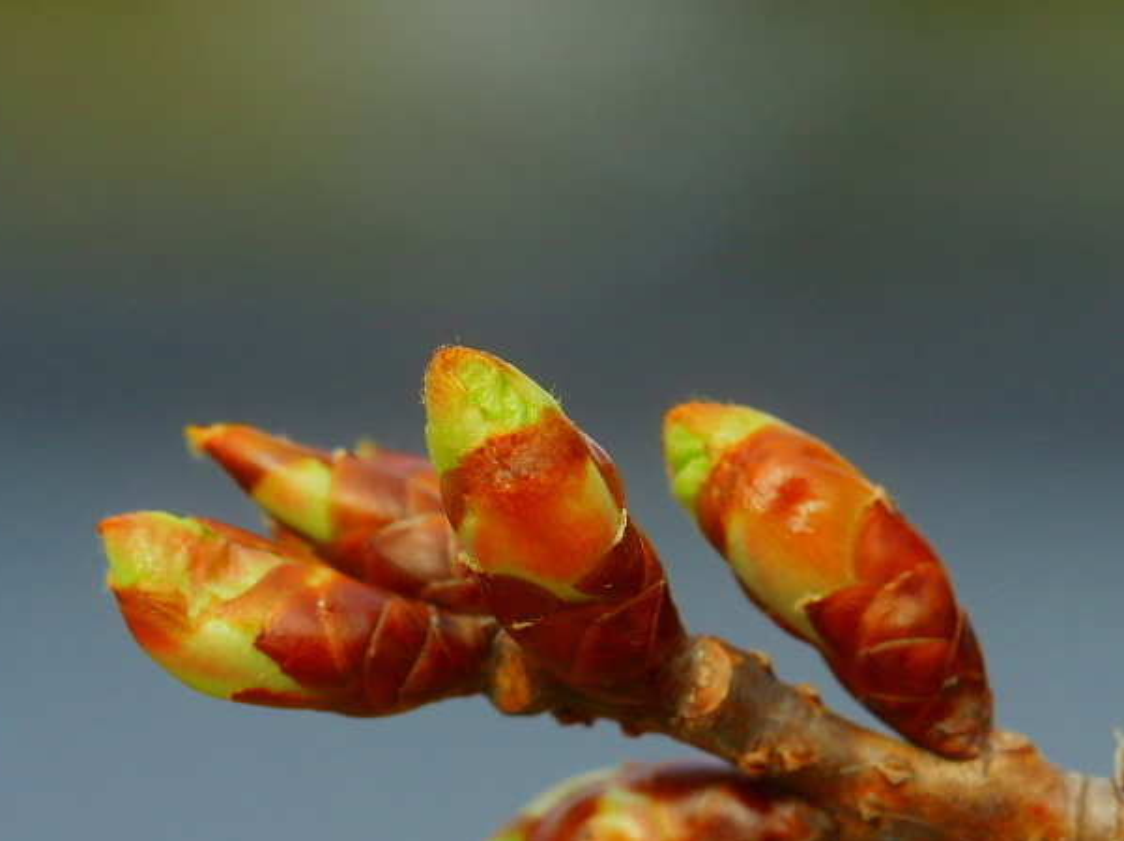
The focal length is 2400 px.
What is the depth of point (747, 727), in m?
0.061
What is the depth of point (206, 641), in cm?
5.6
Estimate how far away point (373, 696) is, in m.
0.058
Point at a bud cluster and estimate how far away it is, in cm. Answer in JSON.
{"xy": [556, 608], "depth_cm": 5.5}
